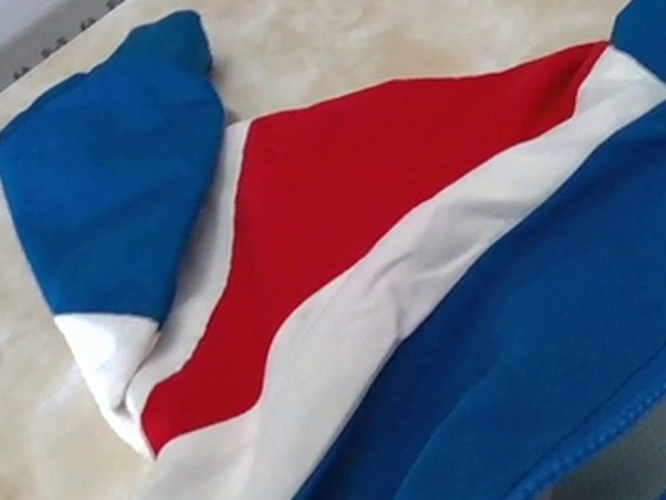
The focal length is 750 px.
Report the depth value at the jacket at x=578, y=357.
A) 13.4 cm
B) 20.2 cm
C) 30.5 cm
Answer:
B) 20.2 cm
I need to know which is nearer the camera, pixel x=461, y=427 or pixel x=106, y=214.
A) pixel x=461, y=427
B) pixel x=106, y=214
Answer:
A) pixel x=461, y=427
Determine whether pixel x=457, y=465 is positioned at a distance of less than 12 cm from the camera.
A) No
B) Yes
Answer:
A) No
Tell me how far it is between pixel x=106, y=214 and the jacket at x=578, y=357.
A) 21.0 cm
B) 32.2 cm
C) 13.7 cm
D) 49.4 cm
Answer:
A) 21.0 cm
